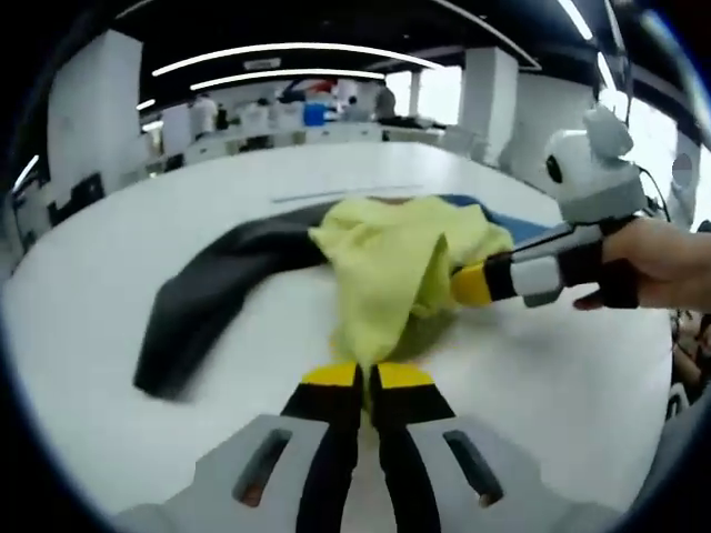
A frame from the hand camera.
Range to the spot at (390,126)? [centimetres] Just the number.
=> 236.2
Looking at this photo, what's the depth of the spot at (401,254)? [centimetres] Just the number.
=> 15.5
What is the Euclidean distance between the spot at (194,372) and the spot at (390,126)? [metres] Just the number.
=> 2.795
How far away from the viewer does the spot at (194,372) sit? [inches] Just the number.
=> 4.5
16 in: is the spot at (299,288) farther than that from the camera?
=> No.
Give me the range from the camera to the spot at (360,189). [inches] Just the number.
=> 15.6
